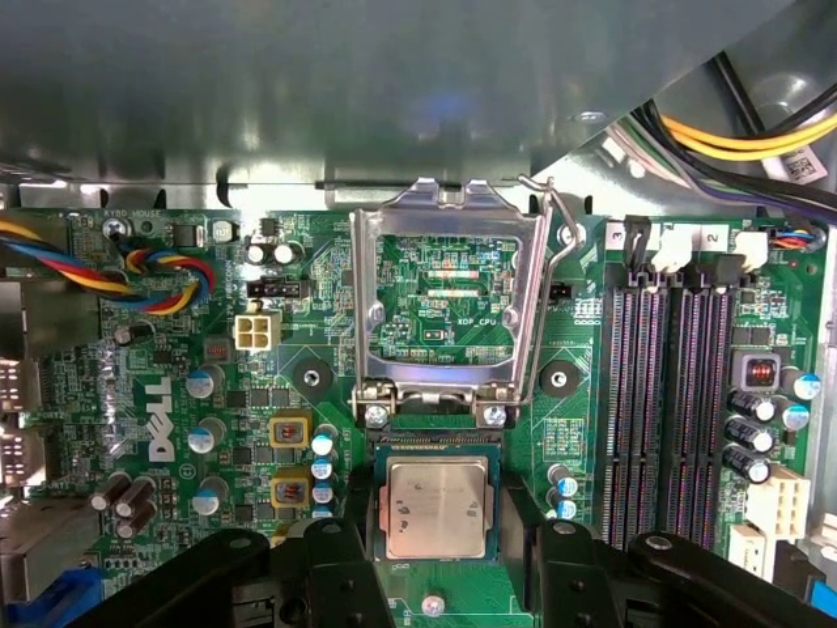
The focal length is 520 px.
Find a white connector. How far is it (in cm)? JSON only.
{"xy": [777, 503], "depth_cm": 15.3}
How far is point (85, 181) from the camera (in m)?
0.153
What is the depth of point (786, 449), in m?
0.161
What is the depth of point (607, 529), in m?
0.161
